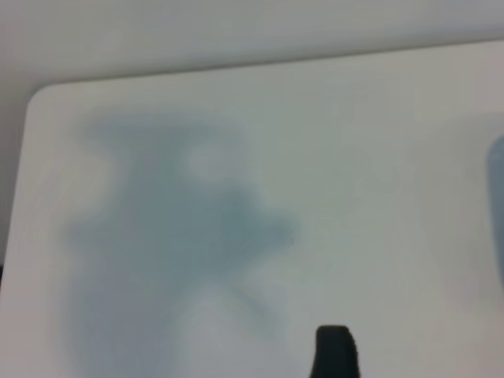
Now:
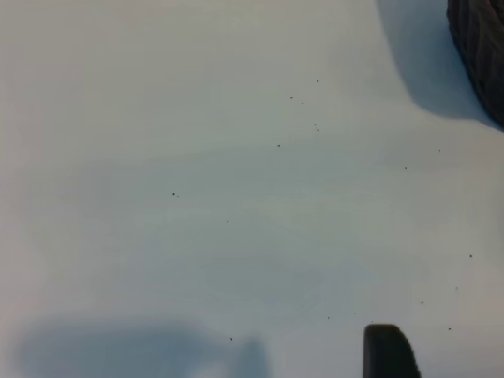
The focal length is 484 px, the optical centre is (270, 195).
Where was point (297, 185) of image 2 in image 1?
[379, 345]
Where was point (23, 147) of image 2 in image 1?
[156, 282]
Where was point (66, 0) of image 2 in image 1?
[181, 120]
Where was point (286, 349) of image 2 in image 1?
out of view
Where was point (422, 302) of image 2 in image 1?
out of view
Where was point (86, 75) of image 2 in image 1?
[202, 209]
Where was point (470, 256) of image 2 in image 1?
out of view
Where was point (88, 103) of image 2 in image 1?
[205, 240]
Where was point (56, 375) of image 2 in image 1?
out of view
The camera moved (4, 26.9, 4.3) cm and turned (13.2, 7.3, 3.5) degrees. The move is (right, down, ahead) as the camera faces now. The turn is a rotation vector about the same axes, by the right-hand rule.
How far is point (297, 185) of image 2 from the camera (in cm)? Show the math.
In image 1: (379, 345)
Lens distortion: small
With the camera's turn undone = (379, 345) rotated by (-13.2, -7.3, -3.5) degrees = (337, 468)
Parallax in y = 468 - 185 = 283 px
Pixels from centre = 468 - 195 = 273 px
Depth = (focal length * move down - pixels from centre * move ahead) / parallax = (484 * 26.9 - 273 * 4.3) / 283 = (13019.6 - 1173.9) / 283 = 11845.7 / 283 = 41.9 cm
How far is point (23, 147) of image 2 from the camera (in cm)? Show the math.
In image 1: (156, 282)
Lens distortion: small
With the camera's turn undone = (156, 282) rotated by (-13.2, -7.3, -3.5) degrees = (87, 421)
Parallax in y = 421 - 147 = 274 px
Pixels from centre = 421 - 195 = 226 px
Depth = (focal length * move down - pixels from centre * move ahead) / parallax = (484 * 26.9 - 226 * 4.3) / 274 = (13019.6 - 971.8) / 274 = 12047.8 / 274 = 44.0 cm
